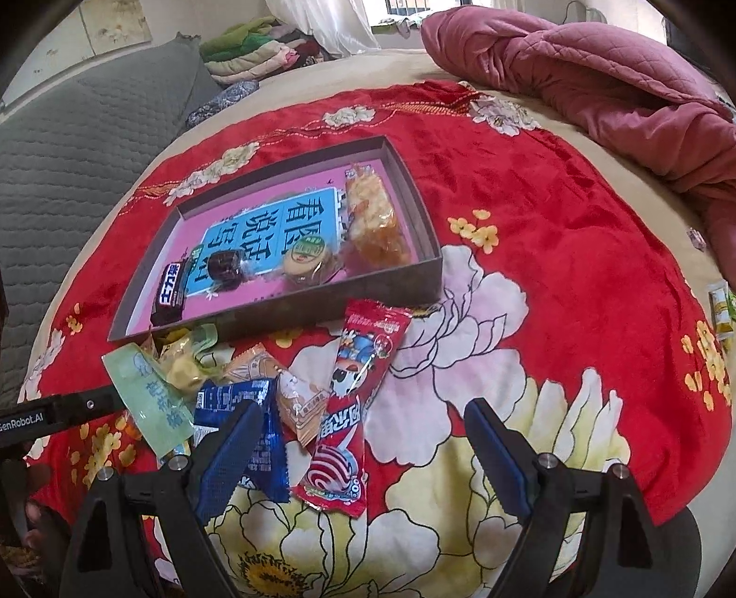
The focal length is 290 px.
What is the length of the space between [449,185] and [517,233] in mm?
89

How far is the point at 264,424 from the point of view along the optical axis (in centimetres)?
13.5

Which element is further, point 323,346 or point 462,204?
point 462,204

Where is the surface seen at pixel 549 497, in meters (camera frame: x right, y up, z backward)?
(0.047, -0.049, -0.049)

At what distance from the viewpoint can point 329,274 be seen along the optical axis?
20.8 cm

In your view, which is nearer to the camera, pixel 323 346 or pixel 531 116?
pixel 323 346

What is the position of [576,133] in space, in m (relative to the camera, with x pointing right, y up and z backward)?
(0.395, 0.330, -0.372)

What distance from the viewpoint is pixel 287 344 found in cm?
19.0

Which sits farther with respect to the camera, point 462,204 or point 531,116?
point 531,116

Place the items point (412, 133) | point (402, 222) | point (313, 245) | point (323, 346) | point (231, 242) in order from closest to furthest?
point (323, 346), point (313, 245), point (402, 222), point (231, 242), point (412, 133)

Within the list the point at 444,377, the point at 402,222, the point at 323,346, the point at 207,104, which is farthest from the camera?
the point at 207,104

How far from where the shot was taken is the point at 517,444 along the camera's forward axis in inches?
2.90

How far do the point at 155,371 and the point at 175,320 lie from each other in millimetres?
75

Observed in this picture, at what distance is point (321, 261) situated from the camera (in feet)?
0.643

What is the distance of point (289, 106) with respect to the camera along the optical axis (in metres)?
0.563

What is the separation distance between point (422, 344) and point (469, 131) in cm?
34.4

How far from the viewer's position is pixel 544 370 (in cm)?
13.6

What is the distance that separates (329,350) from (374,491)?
92mm

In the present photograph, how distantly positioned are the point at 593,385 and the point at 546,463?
0.094m

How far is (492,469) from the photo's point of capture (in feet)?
0.251

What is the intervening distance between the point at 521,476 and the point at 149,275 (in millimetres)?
372

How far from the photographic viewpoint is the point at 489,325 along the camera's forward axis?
0.543ft

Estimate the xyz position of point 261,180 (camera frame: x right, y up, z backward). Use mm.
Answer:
(-135, 154, -329)
